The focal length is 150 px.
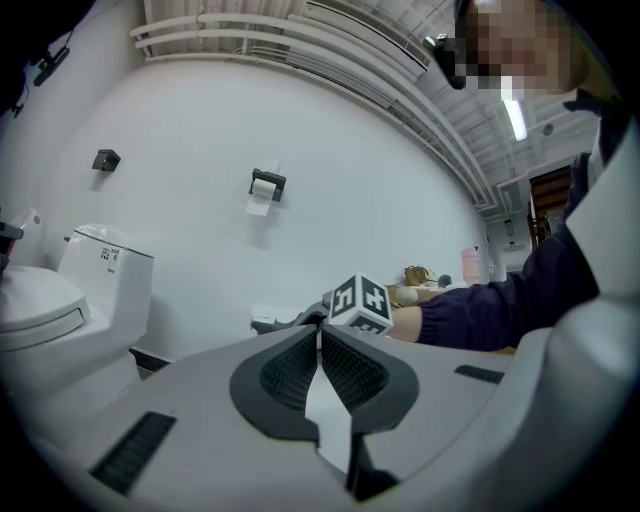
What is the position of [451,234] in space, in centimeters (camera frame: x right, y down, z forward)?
(165.1, -25.0, 154.8)

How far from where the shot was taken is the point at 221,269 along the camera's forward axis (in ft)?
2.083

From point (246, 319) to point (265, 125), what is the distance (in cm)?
118.2

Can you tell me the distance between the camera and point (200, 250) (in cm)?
60.5

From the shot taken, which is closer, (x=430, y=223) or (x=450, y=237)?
(x=430, y=223)

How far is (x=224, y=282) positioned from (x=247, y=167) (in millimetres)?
627

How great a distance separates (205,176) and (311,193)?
60.3 centimetres

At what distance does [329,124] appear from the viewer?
0.996m

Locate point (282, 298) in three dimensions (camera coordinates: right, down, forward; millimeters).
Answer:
(-191, 222, 728)

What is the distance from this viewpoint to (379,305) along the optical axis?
180 mm

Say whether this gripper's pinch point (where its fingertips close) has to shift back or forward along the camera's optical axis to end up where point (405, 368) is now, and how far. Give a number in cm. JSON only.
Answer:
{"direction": "back", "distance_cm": 6.3}

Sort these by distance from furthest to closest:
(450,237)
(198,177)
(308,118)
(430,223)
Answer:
(450,237) > (430,223) > (308,118) > (198,177)

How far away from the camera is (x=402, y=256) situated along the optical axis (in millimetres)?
1096

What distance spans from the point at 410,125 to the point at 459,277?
84.02 inches

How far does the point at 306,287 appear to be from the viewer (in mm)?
781

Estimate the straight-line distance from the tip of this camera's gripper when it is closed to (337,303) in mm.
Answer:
99

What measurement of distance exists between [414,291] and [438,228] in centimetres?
121.6

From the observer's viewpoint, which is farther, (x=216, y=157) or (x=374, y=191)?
(x=374, y=191)

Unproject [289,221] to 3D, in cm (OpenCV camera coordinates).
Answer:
(-16.6, -17.6, 78.8)

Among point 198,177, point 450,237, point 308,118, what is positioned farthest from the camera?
point 450,237

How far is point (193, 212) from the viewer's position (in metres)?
0.604

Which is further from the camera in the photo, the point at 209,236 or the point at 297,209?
the point at 297,209

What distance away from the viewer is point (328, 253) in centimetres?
85.3

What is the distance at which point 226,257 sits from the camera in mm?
650

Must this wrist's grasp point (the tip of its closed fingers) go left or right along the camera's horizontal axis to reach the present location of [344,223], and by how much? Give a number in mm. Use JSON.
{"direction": "right", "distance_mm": 140}

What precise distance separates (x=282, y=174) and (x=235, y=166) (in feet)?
0.886

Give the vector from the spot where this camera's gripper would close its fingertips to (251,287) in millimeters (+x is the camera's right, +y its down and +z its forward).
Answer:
(-339, 106, 569)
